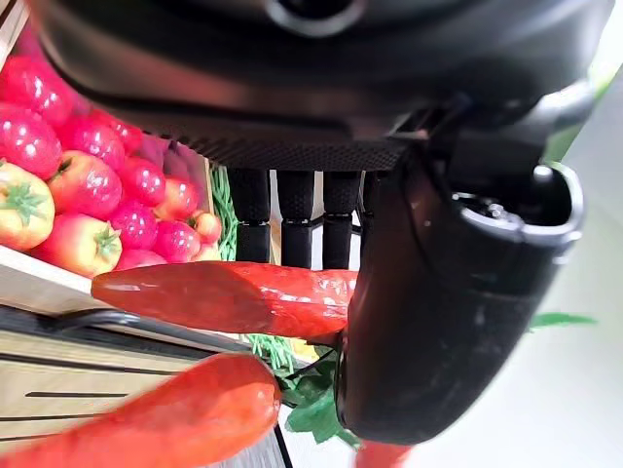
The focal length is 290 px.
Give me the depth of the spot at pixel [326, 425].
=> 5.2 inches
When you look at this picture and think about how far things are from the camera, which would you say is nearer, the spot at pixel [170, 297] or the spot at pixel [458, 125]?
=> The spot at pixel [458, 125]
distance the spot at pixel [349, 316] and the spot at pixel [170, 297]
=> 2.8 inches
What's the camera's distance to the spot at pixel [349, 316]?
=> 3.1 inches
